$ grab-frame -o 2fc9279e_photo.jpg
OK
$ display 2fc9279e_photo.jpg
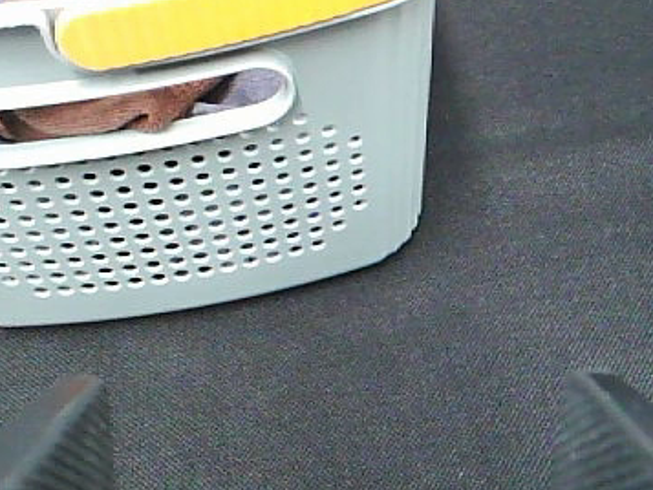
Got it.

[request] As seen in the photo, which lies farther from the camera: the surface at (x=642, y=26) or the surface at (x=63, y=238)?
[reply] surface at (x=642, y=26)
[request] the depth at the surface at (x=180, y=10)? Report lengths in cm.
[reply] 27.9
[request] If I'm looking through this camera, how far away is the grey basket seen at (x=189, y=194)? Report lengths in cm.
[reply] 36.0
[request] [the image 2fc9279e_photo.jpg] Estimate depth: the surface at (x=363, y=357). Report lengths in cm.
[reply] 40.8
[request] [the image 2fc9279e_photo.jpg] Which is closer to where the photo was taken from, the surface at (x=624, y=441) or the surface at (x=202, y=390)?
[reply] surface at (x=624, y=441)
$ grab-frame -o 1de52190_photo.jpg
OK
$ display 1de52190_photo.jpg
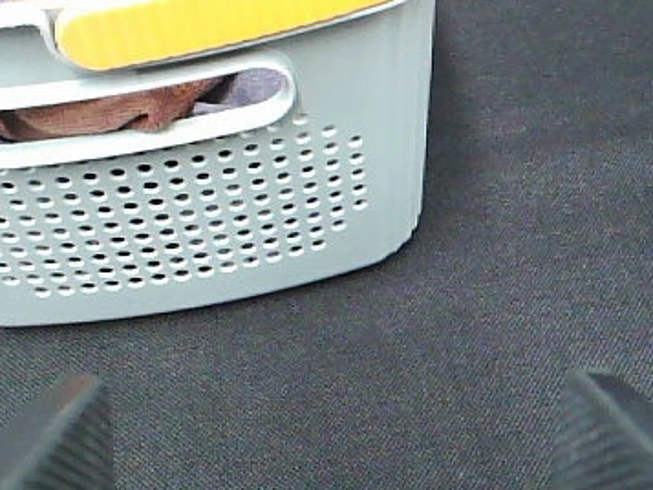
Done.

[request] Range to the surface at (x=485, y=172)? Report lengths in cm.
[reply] 46.8
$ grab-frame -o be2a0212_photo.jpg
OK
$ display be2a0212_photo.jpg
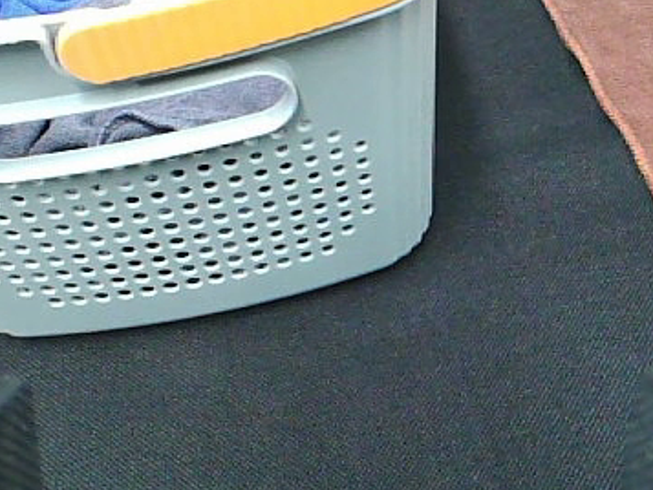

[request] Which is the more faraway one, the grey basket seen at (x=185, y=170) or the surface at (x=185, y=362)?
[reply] surface at (x=185, y=362)
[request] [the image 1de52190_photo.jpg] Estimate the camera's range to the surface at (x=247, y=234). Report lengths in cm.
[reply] 38.8
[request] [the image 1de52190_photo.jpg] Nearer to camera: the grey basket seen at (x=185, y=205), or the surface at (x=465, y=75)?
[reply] grey basket seen at (x=185, y=205)
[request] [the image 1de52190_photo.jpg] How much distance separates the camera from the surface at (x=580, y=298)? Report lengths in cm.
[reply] 41.8
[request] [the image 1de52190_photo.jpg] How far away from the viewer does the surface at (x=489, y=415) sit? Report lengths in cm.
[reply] 38.6
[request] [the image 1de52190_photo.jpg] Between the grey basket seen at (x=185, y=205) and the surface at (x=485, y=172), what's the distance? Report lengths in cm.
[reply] 17.5
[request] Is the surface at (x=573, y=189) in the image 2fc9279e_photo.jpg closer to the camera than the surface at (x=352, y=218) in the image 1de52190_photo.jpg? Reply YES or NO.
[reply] NO
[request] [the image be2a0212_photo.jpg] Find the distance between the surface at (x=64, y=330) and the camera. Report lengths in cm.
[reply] 42.4
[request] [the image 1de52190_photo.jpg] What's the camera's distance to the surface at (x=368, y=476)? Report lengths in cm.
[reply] 37.4
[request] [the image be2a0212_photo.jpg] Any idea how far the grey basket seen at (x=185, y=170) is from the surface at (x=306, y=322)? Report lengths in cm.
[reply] 11.1
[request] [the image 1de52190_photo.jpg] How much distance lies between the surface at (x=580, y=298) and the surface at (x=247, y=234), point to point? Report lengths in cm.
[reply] 15.7
